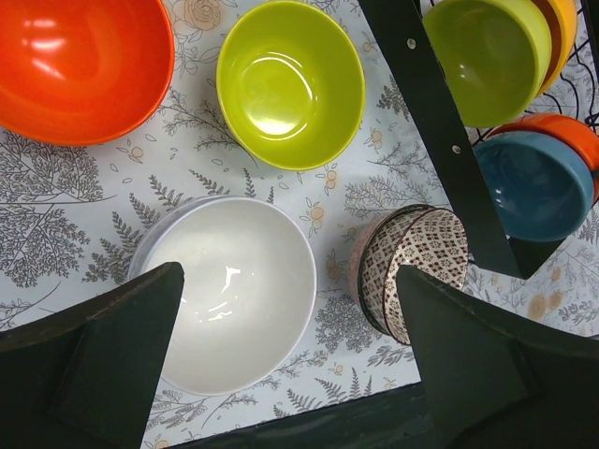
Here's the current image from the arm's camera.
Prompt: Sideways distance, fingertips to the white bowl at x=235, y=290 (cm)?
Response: It's 4.0cm left.

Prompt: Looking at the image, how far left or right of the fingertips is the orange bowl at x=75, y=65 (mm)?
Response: Around 130mm left.

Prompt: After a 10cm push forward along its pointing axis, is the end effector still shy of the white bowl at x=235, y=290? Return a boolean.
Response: false

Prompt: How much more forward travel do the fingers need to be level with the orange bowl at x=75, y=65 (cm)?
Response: About 13.2cm.

